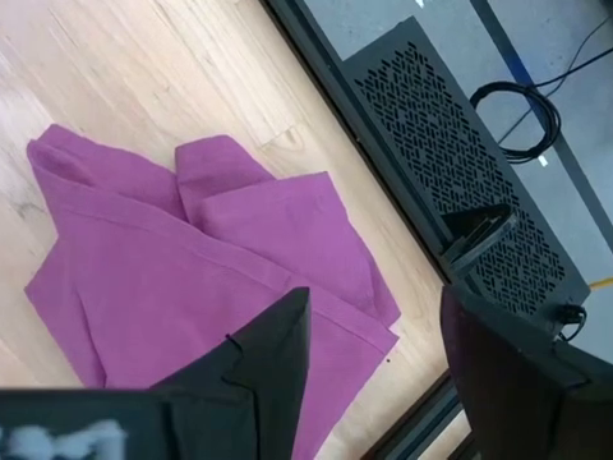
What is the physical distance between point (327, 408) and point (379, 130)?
19.1cm

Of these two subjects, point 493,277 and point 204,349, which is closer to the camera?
point 204,349

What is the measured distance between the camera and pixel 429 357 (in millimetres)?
313

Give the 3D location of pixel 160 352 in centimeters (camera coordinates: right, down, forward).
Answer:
(-8.2, 6.9, 23.8)

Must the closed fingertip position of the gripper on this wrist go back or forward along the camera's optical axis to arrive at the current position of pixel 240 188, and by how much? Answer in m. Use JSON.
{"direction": "forward", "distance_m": 0.141}

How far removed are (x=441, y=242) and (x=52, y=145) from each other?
0.262 m

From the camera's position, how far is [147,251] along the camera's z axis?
0.765 ft

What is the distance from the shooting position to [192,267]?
9.55 inches

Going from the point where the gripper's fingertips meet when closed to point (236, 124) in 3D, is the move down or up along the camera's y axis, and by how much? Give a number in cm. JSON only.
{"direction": "up", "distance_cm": 9.1}

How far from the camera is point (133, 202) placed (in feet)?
0.733

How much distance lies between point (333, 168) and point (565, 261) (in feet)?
1.973

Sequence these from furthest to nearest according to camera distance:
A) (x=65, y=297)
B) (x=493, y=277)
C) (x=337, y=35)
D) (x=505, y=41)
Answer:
(x=505, y=41) > (x=337, y=35) > (x=493, y=277) > (x=65, y=297)

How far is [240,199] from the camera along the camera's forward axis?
0.813 ft

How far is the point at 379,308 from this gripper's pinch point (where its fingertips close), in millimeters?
183

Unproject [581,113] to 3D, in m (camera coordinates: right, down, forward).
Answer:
(1.047, -0.445, 1.493)

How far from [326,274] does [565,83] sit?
1658 mm

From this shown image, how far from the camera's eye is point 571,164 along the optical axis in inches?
57.55

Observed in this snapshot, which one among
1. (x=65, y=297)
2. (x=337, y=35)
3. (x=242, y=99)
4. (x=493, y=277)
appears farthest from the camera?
(x=337, y=35)

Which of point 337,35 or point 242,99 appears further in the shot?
point 337,35

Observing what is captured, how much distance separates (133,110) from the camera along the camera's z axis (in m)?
0.269

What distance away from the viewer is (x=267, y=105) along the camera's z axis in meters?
0.293

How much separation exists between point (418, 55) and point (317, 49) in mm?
424

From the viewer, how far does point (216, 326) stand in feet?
0.811

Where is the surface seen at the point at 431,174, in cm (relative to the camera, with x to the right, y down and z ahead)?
(19.8, -8.8, 64.3)

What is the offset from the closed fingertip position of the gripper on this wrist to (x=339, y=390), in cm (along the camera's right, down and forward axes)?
(0.1, 7.6, 13.6)

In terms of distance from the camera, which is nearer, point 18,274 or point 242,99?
point 18,274

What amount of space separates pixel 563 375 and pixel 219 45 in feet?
0.949
